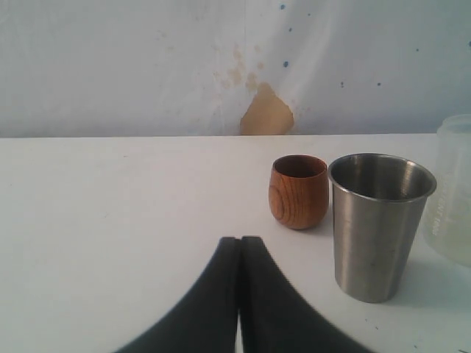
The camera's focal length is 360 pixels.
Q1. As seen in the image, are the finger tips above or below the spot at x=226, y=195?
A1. below

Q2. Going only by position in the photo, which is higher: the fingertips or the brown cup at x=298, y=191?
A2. the brown cup at x=298, y=191

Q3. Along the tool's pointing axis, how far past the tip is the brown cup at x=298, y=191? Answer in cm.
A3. around 27 centimetres

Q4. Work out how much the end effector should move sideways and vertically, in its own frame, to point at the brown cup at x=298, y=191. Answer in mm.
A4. right 70 millimetres, down 103 millimetres

